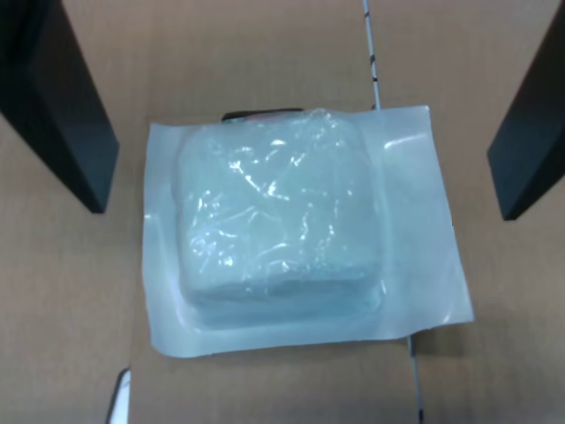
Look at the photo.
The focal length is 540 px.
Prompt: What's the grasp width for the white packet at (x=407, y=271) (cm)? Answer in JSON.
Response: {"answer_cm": 6.1}

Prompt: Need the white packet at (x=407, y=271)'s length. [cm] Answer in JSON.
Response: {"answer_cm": 9.0}

